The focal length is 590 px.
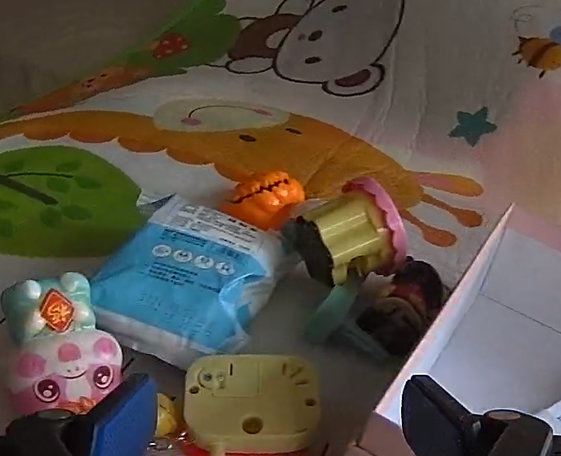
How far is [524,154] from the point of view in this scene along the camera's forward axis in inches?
19.85

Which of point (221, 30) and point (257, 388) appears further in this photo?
point (221, 30)

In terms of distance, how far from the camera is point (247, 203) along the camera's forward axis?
37.4cm

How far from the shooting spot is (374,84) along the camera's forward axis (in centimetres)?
64.3

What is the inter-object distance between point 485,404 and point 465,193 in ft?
0.806

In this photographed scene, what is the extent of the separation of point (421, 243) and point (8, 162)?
0.305 metres

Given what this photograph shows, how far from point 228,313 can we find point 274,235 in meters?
0.073

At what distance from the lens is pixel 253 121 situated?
21.59 inches

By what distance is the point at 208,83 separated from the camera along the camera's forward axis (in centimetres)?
69.0

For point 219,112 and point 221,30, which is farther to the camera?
point 221,30

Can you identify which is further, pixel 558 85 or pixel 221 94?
pixel 221 94

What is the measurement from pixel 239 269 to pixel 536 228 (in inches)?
6.78

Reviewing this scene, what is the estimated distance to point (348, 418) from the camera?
266 millimetres

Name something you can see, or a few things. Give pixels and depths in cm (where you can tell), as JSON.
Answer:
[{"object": "small toys", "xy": [251, 399], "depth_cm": 23.5}, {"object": "mat", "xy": [511, 86], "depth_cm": 53.4}, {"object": "pink box", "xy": [439, 343]}]

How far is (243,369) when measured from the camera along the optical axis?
9.60 inches

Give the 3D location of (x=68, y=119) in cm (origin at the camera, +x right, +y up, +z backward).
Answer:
(-18.5, 9.5, -49.4)

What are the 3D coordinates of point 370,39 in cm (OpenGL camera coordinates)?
(10.7, 22.3, -68.0)

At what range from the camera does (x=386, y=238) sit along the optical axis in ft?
0.989
